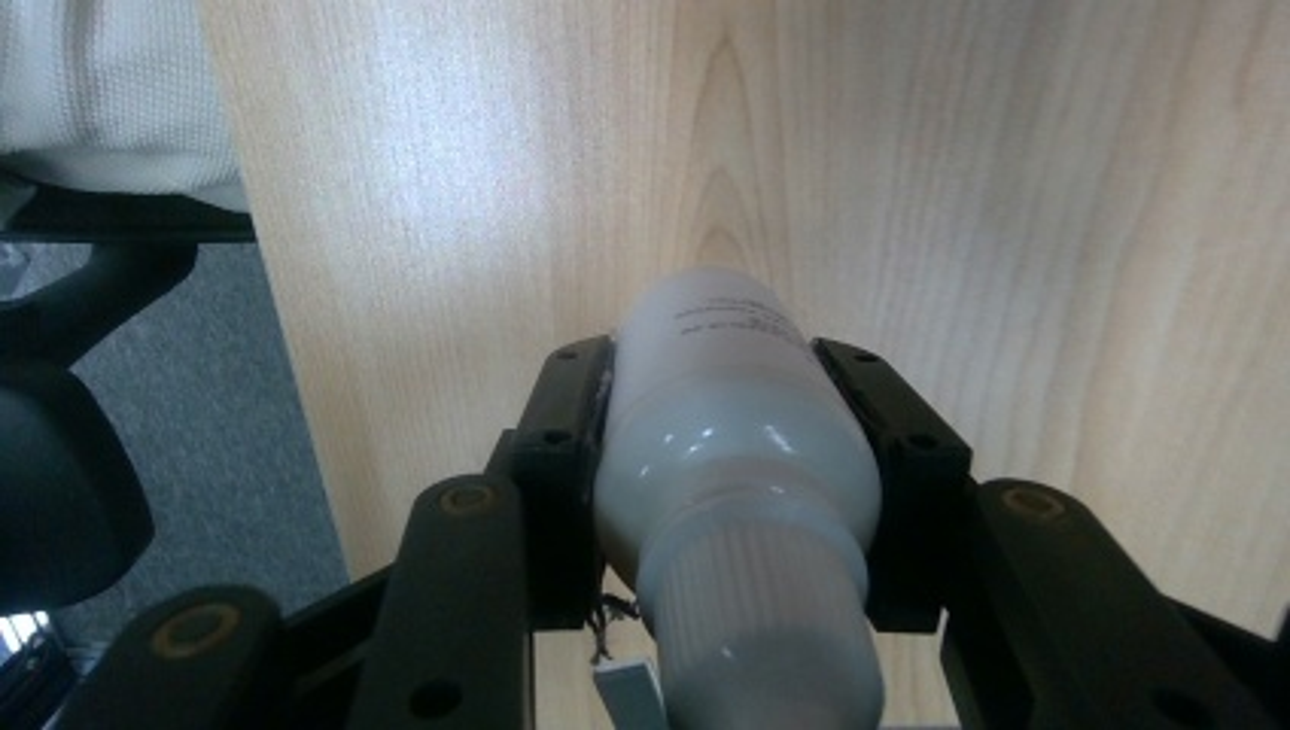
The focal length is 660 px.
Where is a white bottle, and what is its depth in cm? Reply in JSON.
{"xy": [737, 479], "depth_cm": 6.8}
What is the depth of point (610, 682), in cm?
24.1
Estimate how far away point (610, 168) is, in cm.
17.1
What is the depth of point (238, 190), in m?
0.247
